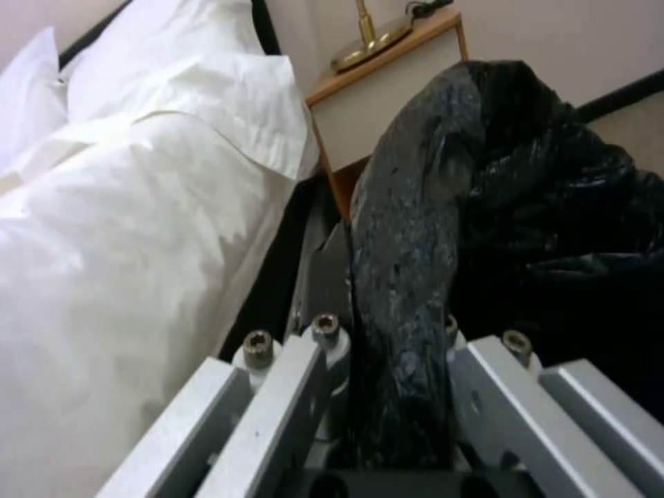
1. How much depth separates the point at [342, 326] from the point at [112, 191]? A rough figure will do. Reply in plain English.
The camera's distance to the point at [112, 191] is greater than its distance to the point at [342, 326] by 26 cm.
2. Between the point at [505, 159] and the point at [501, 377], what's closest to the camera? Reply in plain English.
Comparing how far the point at [505, 159] and the point at [501, 377] are from the camera, the nearer is the point at [501, 377].
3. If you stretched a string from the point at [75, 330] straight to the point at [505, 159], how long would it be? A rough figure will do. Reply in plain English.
The straight-line distance between the point at [75, 330] and the point at [505, 159] is 32 cm.
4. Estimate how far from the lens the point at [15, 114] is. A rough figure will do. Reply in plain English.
The z-distance from the camera to the point at [15, 114] is 110 cm.
